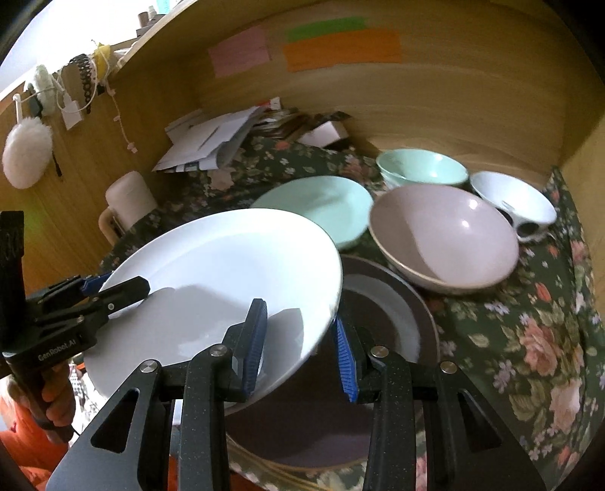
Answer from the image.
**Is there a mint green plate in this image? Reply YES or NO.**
YES.

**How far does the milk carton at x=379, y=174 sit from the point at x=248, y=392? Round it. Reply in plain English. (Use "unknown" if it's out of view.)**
unknown

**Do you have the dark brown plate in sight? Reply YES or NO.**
YES.

